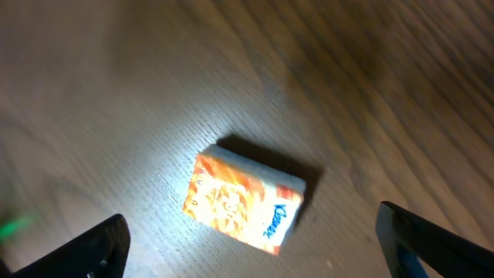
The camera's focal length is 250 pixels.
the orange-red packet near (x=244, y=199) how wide About 0.073m, judging by the image.
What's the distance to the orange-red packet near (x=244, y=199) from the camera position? Roughly 0.164m from the viewpoint.
